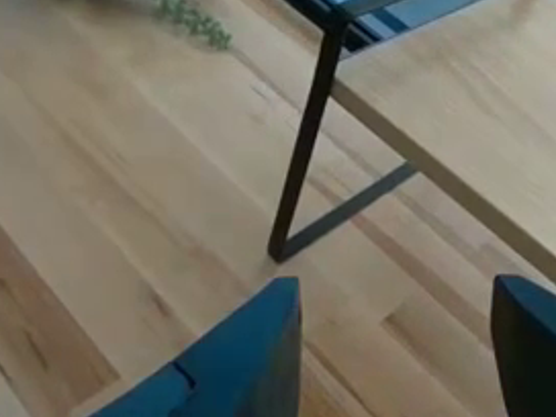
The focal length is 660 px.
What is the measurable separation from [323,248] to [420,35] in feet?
0.509

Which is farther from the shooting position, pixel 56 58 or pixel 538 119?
pixel 56 58

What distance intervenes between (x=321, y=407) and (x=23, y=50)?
0.338 metres

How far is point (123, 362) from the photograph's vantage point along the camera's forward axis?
360mm

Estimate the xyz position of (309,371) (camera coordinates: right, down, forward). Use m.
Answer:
(0.019, 0.091, 0.375)

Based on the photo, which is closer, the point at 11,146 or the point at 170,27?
the point at 11,146

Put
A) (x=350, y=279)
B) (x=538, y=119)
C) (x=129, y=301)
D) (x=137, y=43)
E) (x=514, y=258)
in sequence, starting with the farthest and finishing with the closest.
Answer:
(x=137, y=43)
(x=514, y=258)
(x=350, y=279)
(x=129, y=301)
(x=538, y=119)

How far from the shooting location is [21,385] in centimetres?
34.3

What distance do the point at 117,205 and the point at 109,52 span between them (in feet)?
0.505

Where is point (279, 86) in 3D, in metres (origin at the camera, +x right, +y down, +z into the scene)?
(0.002, -0.098, 0.532)

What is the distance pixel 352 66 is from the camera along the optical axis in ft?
1.031

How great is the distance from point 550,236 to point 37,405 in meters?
0.254

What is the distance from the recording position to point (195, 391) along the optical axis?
69 mm

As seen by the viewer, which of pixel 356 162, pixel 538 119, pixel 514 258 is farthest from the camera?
pixel 356 162

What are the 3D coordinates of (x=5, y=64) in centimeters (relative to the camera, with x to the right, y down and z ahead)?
(-19.3, -10.3, 48.9)

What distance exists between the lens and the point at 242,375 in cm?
7.2

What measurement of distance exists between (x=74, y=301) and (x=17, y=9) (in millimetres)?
273

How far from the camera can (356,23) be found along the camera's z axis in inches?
12.23

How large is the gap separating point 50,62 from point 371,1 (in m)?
0.292

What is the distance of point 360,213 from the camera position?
46.0cm

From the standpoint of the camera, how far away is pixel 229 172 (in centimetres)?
46.1

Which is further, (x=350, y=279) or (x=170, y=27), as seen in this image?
(x=170, y=27)

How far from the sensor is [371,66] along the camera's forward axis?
12.50 inches
